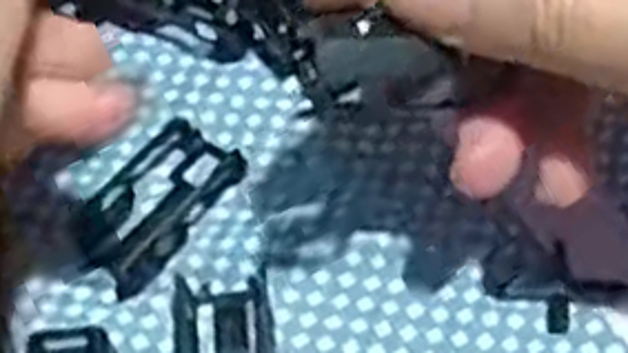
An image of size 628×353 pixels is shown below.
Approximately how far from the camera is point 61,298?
282mm

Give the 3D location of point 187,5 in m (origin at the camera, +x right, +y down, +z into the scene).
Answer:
(-0.030, -0.041, 0.313)

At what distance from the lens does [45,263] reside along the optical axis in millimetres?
287

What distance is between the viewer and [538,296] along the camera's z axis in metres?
0.27

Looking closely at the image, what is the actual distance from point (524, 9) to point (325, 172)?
0.298 ft

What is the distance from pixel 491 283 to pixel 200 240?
2.47 inches

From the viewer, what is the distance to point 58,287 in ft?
0.93

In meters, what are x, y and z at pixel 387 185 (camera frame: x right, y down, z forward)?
(0.016, 0.002, 0.287)

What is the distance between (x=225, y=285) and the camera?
0.919 feet

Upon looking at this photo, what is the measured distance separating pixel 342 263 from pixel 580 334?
5.2 centimetres

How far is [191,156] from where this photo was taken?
0.30 metres

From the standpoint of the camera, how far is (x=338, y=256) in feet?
0.92

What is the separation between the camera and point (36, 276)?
28.5 centimetres

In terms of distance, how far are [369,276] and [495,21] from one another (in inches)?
3.27

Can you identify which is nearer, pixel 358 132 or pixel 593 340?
pixel 593 340

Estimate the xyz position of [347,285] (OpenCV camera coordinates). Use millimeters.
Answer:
(7, 23, 279)

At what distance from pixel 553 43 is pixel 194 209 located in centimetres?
10.7

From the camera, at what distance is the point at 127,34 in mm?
314
